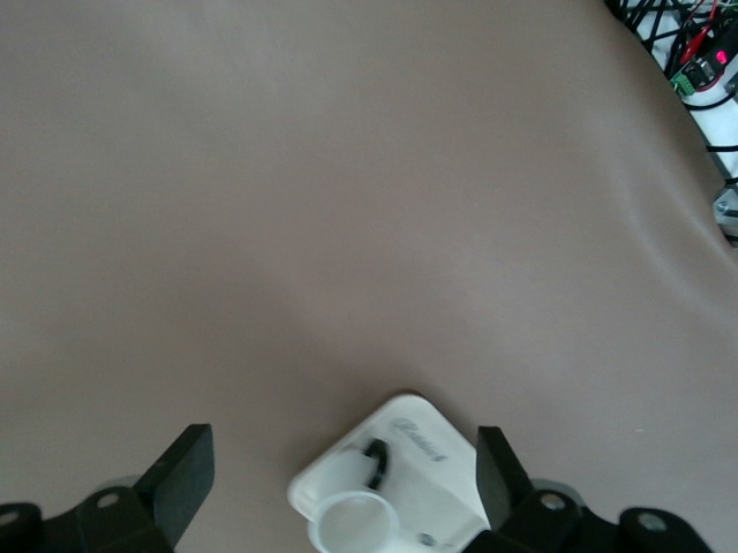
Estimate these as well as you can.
[request] Looking at this frame, how far are the fingertips from the cup near (x=354, y=521)? Reply in plain English.
[reply] Close to 17.2 in.
